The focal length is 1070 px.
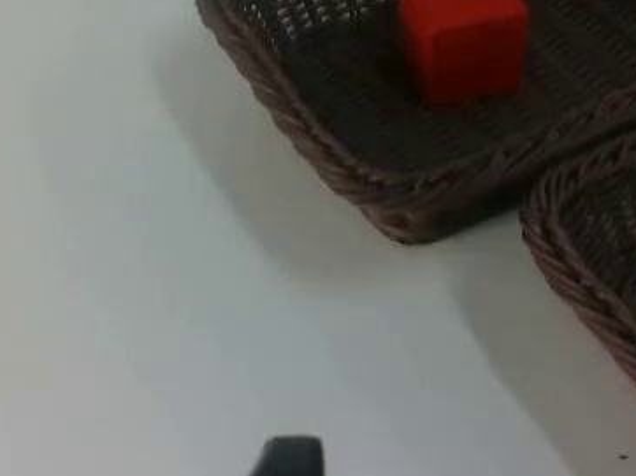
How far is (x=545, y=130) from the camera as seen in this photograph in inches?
17.94

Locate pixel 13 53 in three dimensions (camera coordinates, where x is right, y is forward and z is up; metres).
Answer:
(-0.167, 0.598, 0.101)

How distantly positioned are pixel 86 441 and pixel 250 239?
121 mm

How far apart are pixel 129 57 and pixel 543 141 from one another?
25.2 centimetres

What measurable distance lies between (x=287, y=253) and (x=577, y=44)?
198mm

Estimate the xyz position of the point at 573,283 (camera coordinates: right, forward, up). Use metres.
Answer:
(0.098, 0.410, -0.017)

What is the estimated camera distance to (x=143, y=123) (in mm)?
560

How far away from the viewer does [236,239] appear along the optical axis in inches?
19.98

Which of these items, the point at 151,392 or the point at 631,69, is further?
the point at 631,69

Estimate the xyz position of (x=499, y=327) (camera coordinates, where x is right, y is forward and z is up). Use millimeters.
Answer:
(80, 471, -39)

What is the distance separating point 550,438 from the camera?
435 millimetres

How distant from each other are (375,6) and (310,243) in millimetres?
151

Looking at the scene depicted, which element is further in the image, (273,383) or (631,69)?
(631,69)

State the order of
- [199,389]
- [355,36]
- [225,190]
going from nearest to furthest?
[199,389] < [225,190] < [355,36]

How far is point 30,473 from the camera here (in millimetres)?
435

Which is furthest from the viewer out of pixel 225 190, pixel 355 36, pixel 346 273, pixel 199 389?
pixel 355 36

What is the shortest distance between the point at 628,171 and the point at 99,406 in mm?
243

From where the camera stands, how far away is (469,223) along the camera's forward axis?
1.652ft

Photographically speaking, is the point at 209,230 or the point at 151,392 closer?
the point at 151,392

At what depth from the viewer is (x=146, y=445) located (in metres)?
0.441

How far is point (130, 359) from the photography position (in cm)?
46.7

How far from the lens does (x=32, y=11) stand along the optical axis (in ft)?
2.038

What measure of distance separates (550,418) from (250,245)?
0.159 m
